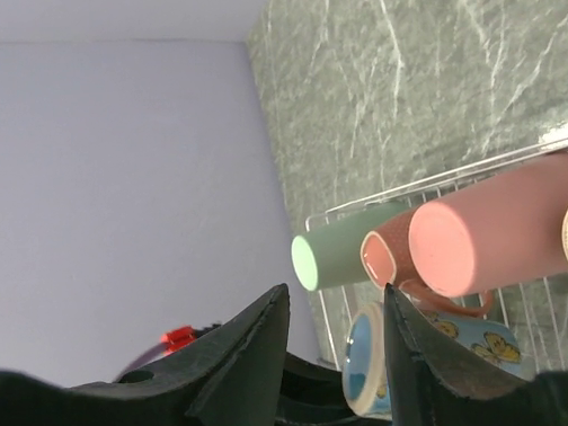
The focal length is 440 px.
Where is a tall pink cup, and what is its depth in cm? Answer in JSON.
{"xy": [488, 237], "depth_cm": 24.7}
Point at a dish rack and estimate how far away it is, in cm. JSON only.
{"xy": [565, 327], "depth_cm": 41.0}
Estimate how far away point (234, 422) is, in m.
0.085
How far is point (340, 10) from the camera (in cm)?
60.7
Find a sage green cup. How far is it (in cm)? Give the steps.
Location: (325, 254)
Edge pixels: (343, 218), (367, 278)
Span in the image = √((367 - 343)² + (278 - 218)²) = 65 px
Actual span ≈ 6.9 cm
Distance = focal length × actual span / span in the image = 440 × 6.9 / 65 = 46.7 cm
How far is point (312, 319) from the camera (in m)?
0.965
